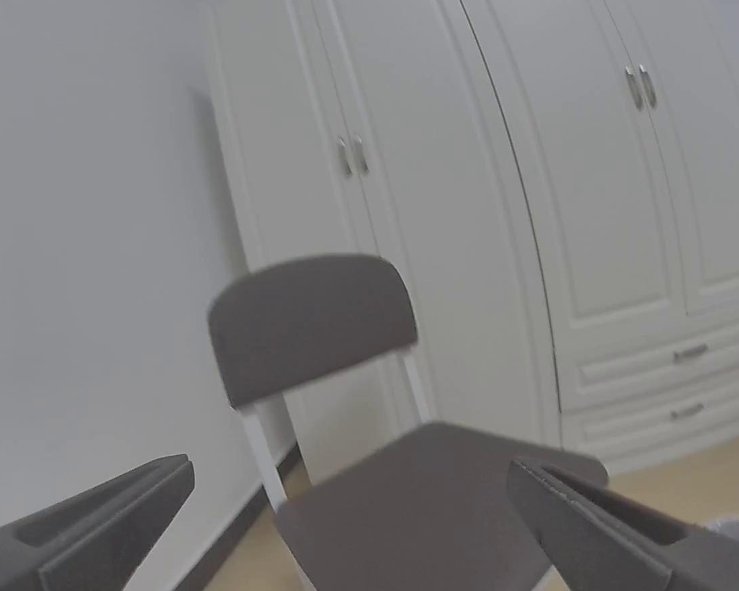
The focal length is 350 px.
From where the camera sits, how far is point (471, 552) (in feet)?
1.098

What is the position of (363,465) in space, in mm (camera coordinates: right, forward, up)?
(-7, 567, -293)

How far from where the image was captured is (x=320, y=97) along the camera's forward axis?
0.877m

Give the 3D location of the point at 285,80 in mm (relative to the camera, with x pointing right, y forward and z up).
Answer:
(-234, 887, 620)

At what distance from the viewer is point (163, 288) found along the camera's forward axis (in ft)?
3.048

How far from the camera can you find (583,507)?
0.059 metres

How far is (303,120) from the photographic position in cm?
89.8

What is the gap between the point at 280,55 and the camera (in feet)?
2.877

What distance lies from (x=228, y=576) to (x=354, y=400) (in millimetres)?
657

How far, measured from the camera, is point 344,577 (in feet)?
1.095

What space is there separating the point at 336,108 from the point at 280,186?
0.268 m

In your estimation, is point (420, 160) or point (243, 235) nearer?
point (420, 160)

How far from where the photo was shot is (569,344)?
839 mm

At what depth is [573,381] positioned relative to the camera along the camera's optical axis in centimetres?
84.9

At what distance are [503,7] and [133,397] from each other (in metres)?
1.404

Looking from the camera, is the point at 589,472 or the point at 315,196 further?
the point at 315,196

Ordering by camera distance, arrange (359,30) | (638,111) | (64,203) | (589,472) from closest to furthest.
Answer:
1. (589,472)
2. (64,203)
3. (638,111)
4. (359,30)

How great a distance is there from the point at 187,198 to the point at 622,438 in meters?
1.572

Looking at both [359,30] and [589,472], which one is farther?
[359,30]

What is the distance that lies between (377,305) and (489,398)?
484 mm

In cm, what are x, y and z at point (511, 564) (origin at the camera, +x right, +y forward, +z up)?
(15.4, 30.2, -28.4)

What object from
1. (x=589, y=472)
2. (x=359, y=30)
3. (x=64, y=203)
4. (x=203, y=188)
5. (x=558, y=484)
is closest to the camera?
(x=558, y=484)

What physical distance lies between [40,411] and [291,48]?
1.118 m
